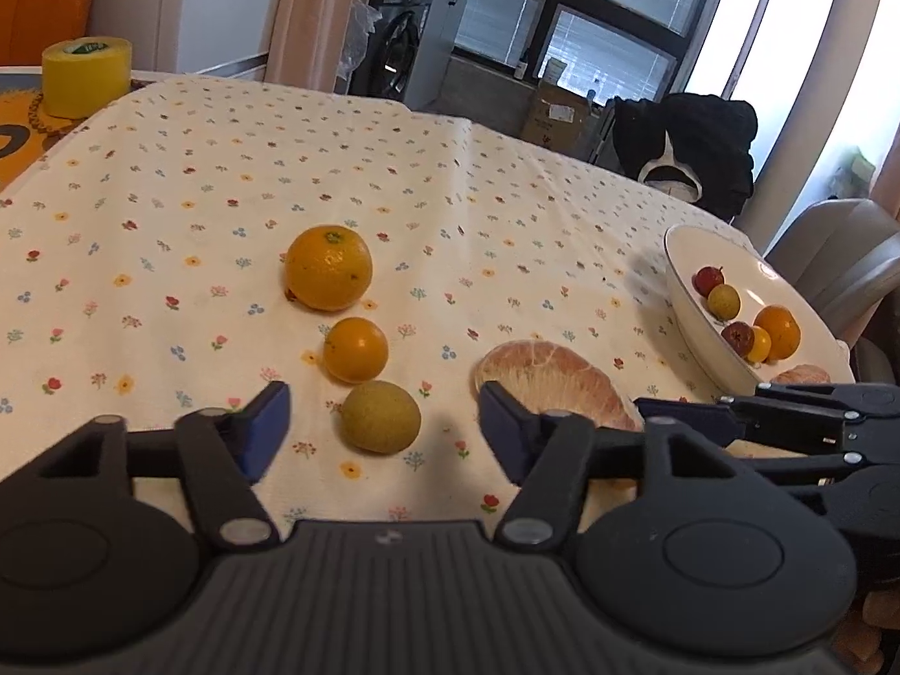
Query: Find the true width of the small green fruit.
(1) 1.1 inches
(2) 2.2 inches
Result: (1) 1.1 inches
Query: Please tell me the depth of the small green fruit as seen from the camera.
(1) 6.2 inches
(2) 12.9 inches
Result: (1) 6.2 inches
